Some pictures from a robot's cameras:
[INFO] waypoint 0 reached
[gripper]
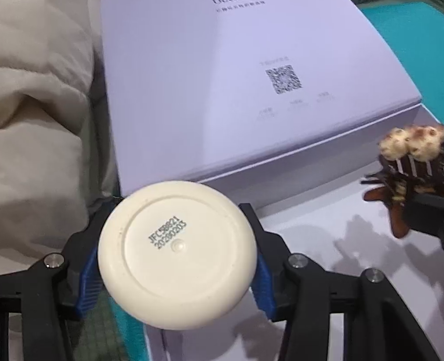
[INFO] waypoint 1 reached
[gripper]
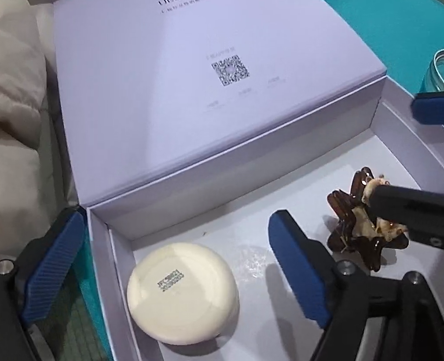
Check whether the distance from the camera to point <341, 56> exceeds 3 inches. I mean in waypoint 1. yes
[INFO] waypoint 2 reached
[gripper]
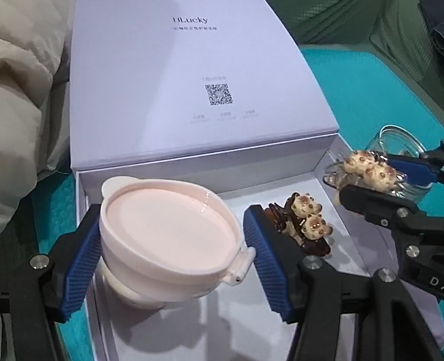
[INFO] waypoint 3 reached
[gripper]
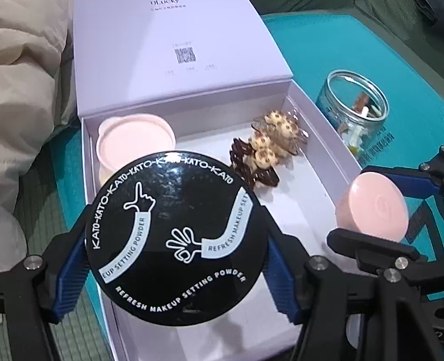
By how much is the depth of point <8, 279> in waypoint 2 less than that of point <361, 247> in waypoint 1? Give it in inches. 3.1
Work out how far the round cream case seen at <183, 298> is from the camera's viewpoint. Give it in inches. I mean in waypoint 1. 4.5
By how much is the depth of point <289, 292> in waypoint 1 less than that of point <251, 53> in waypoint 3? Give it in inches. 4.4
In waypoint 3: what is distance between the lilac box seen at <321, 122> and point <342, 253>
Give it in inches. 5.9
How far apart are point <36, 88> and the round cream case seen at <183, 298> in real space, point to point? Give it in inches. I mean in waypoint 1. 5.9
